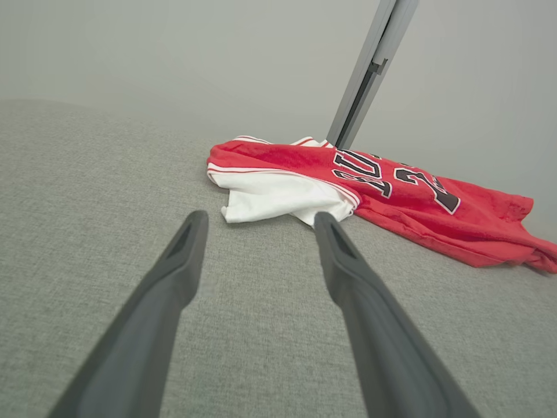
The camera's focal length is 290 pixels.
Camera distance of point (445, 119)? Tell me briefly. It's about 702 mm away.
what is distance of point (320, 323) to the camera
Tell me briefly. Looks like 193 mm.
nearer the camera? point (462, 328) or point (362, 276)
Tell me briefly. That would be point (362, 276).
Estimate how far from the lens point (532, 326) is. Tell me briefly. About 244 mm.
